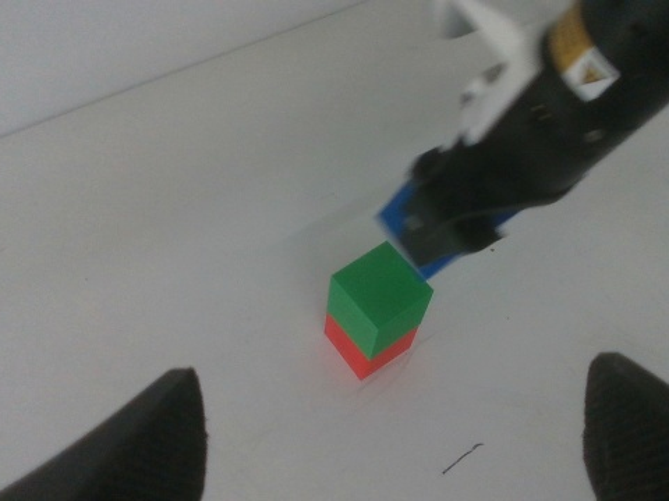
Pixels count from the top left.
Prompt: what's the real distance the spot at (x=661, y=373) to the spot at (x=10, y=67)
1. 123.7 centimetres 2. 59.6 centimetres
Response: 2

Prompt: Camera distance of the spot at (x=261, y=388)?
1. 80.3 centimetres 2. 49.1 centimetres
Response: 2

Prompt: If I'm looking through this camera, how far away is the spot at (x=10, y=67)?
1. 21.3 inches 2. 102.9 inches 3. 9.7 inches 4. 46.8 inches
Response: 1

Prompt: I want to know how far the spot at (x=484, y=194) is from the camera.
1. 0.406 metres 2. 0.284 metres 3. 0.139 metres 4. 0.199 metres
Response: 2

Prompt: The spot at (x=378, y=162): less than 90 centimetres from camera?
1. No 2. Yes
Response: 2

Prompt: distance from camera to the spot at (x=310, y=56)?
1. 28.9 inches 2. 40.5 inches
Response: 1

